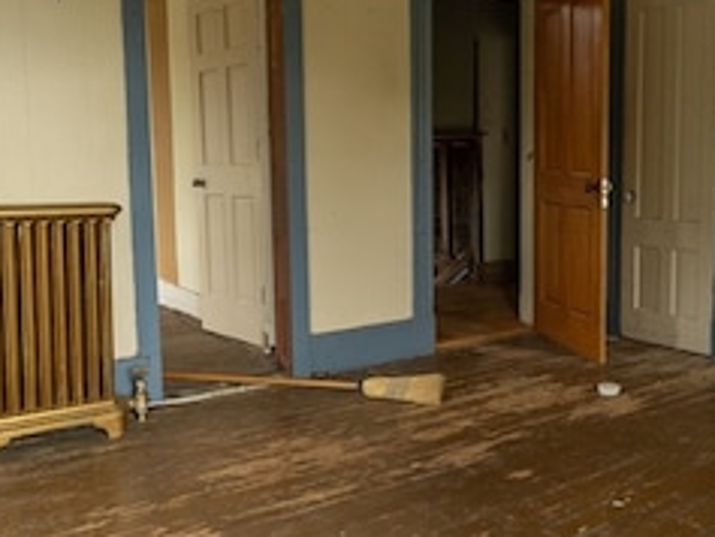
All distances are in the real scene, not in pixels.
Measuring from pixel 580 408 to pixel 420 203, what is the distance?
1.56m

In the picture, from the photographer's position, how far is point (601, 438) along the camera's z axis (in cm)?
317

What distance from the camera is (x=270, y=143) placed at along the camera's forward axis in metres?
4.28

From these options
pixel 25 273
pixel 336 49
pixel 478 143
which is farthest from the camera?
pixel 478 143

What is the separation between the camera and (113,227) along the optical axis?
144 inches

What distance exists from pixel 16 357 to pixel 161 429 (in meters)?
0.64

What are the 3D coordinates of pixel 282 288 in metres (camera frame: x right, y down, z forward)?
(-0.37, 0.09, 4.32)

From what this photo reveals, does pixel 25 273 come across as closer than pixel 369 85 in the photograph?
Yes

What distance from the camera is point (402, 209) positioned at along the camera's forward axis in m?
4.52

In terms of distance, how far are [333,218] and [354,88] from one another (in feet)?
2.29

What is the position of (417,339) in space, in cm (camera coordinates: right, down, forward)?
(37, 39, 462)

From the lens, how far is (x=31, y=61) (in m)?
3.44

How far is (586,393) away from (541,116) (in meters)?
1.79

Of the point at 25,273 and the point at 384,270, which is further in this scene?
the point at 384,270

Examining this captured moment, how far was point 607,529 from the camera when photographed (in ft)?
7.96

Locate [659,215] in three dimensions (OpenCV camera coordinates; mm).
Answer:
(1798, -317, 4616)

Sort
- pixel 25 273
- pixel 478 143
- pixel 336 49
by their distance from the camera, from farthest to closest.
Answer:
pixel 478 143, pixel 336 49, pixel 25 273

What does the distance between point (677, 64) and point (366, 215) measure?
77.1 inches

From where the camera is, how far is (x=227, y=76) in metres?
4.79

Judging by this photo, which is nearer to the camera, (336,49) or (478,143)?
(336,49)

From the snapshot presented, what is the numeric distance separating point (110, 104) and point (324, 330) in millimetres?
1551

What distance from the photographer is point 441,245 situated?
7.00 m

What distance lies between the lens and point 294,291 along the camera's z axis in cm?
423
